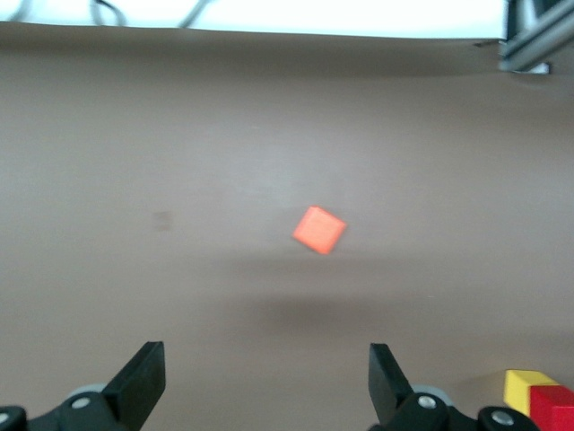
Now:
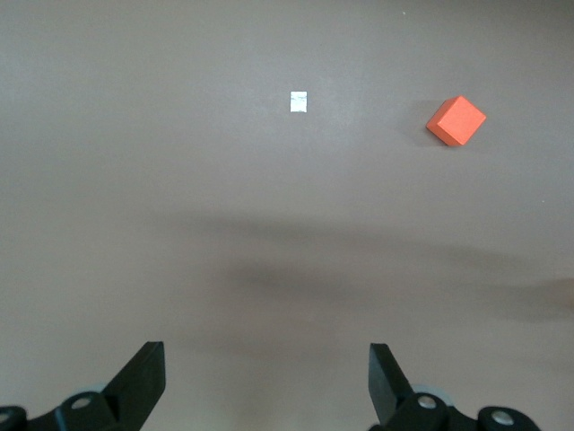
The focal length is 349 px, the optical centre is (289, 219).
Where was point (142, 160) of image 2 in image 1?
[9, 295]
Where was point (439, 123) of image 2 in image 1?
[297, 236]
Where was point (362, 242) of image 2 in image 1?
[248, 360]
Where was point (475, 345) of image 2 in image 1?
out of view
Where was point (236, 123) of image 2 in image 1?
[102, 250]
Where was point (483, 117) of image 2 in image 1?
[343, 224]
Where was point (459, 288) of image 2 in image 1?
[361, 400]
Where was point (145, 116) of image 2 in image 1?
[10, 251]
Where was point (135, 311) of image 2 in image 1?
out of view
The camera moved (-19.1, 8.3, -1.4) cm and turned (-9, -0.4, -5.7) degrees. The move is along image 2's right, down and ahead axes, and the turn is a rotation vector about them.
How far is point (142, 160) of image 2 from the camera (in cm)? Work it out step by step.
Match in image 1: (9, 295)
Lens distortion: small
With the camera's turn undone = (9, 295) rotated by (9, 0.4, 5.7) degrees = (14, 212)
Parallax in x = 14 - 142 = -128 px
Pixels from centre = 14 - 289 = -275 px
Depth = (focal length * move right - pixels from centre * move ahead) / parallax = (349 * (-19.1) - (-275) * (-1.4)) / (-128) = (-6665.9 - 385) / (-128) = -7050.9 / (-128) = 55.1 cm
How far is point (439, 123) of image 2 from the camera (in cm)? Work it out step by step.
Match in image 1: (297, 236)
Lens distortion: small
With the camera's turn undone = (297, 236) rotated by (9, 0.4, 5.7) degrees = (300, 182)
Parallax in x = 300 - 439 = -139 px
Pixels from centre = 300 - 289 = 11 px
Depth = (focal length * move right - pixels from centre * move ahead) / parallax = (349 * (-19.1) - 11 * (-1.4)) / (-139) = (-6665.9 - (-15.4)) / (-139) = -6650.5 / (-139) = 47.8 cm
